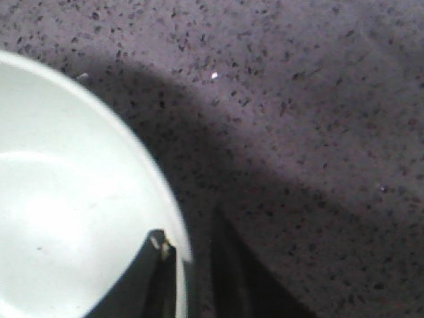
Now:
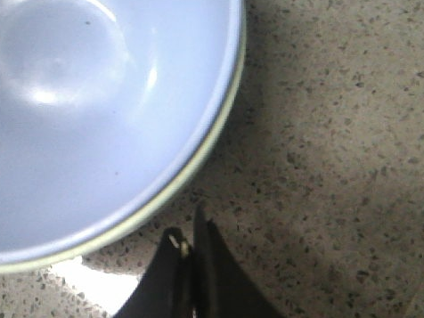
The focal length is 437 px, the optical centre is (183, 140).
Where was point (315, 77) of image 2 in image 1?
[275, 196]
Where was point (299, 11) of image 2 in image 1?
[251, 115]
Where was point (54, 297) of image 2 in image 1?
out of view
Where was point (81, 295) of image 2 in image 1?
out of view
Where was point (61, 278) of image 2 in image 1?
out of view
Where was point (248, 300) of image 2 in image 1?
on the gripper
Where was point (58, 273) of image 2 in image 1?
out of view
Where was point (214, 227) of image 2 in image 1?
on the gripper
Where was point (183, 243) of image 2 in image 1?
on the gripper
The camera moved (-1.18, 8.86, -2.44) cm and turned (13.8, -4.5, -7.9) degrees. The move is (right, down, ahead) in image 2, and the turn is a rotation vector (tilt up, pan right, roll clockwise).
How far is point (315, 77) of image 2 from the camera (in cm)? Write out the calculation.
Same point in image 1: (275, 196)
Lens distortion: small
Corrected for the turn = (275, 196) rotated by (-13.8, 4.5, 7.9) degrees = (302, 327)
Parallax in y = 327 − 77 = 250 px
Pixels from centre = 327 − 140 = 187 px
Depth = (focal length × move down − pixels from centre × move ahead) ÷ parallax = (437 × 8.86 − 187 × (-2.44)) ÷ 250 = (3871.82 − (-456.28)) ÷ 250 = 4328.1 ÷ 250 = 17.3 cm
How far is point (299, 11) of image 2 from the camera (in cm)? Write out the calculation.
Same point in image 1: (251, 115)
Lens distortion: small
Corrected for the turn = (251, 115) rotated by (-13.8, 4.5, 7.9) degrees = (284, 234)
Parallax in y = 234 − 11 = 223 px
Pixels from centre = 234 − 140 = 94 px
Depth = (focal length × move down − pixels from centre × move ahead) ÷ parallax = (437 × 8.86 − 94 × (-2.44)) ÷ 223 = (3871.82 − (-229.36)) ÷ 223 = 4101.18 ÷ 223 = 18.4 cm
